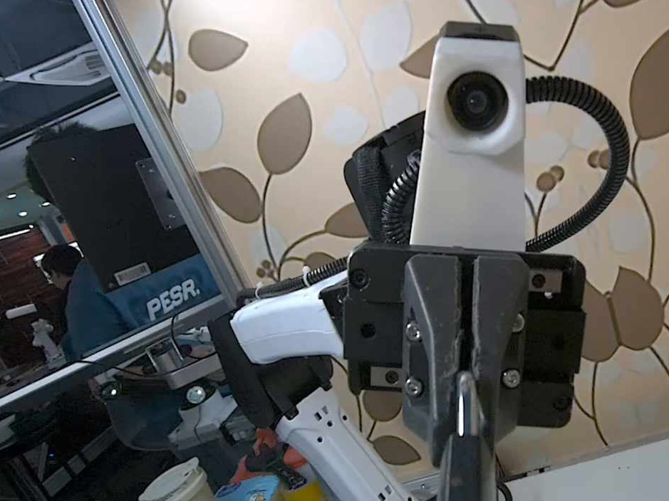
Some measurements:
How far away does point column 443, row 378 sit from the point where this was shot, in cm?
Somewhere near 13.3cm.

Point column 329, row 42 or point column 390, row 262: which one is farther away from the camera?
Point column 329, row 42, I'd say.

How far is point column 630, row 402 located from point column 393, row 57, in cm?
Roughly 62.6cm.

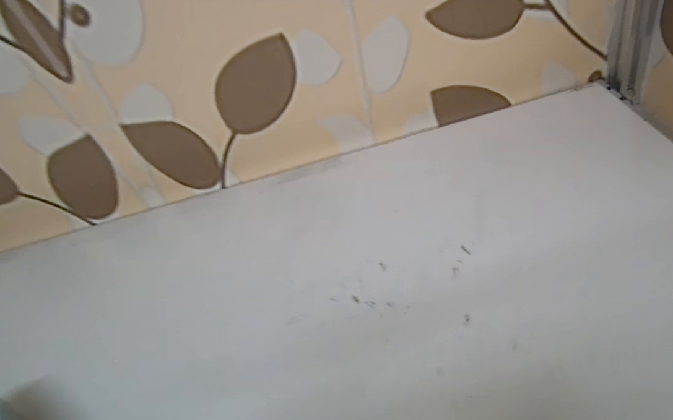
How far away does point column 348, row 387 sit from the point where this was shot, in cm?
Somewhere near 27.6cm.

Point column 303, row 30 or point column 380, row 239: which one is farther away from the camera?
Point column 303, row 30, I'd say.

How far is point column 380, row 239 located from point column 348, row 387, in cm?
Roughly 13.9cm.

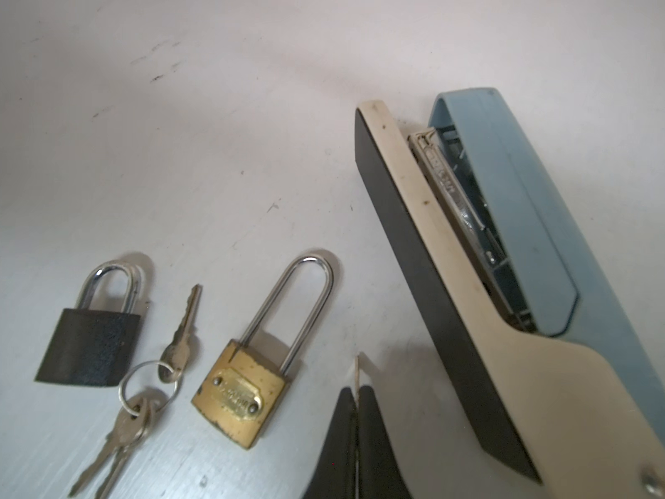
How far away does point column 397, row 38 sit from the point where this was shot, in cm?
Somewhere near 18.4cm.

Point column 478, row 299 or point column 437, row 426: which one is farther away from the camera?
Point column 437, row 426, I'd say.

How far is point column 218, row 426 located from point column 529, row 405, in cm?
Roughly 10.7cm.

